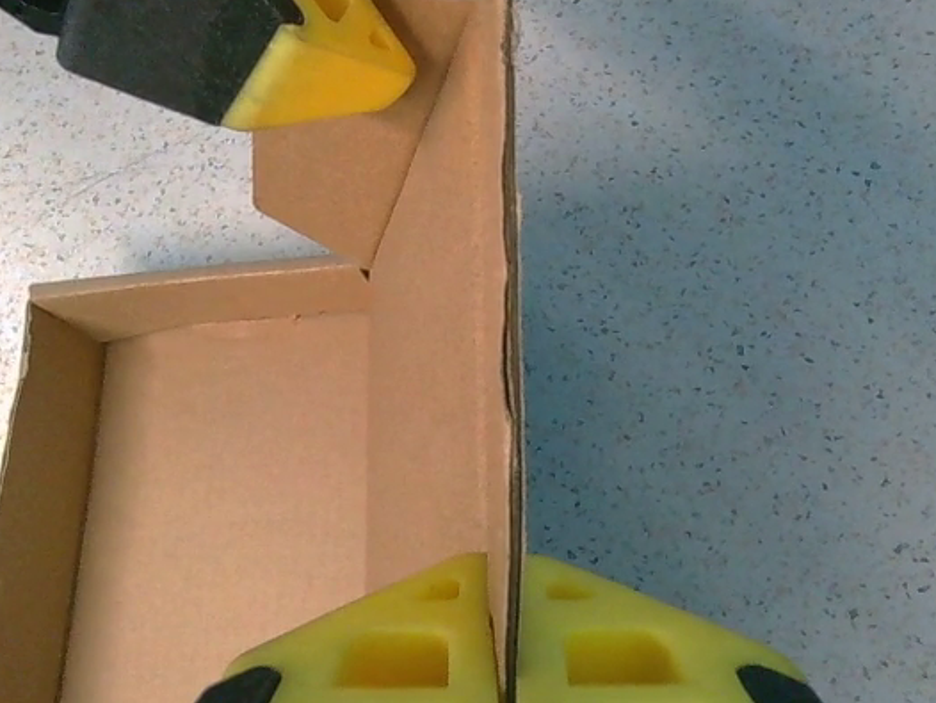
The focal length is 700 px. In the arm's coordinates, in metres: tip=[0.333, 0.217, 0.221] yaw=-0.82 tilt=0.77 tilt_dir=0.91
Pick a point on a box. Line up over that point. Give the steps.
Box: pixel (250, 445)
Spot straight below the gripper: (581, 562)
Error right in the image: about -0.150 m
Error up in the image: about 0.053 m
Image right, in the arm's axes = (cos(yaw), sin(yaw)) = (cos(-0.82), sin(-0.82)) = (0.682, -0.731)
Image up, in the arm's axes = (-sin(yaw), cos(yaw)) = (0.731, 0.682)
Move = error right * image right + error up * image up = -0.150 * (0.682, -0.731) + 0.053 * (0.731, 0.682) = (-0.064, 0.146) m
Goal = tip + move = (0.333, 0.217) + (-0.064, 0.146) = (0.269, 0.363) m
Length of the move = sqrt((-0.064)^2 + 0.146^2) = 0.159 m
Lined up already (within 0.02 m)? 0.159 >= 0.02, so no
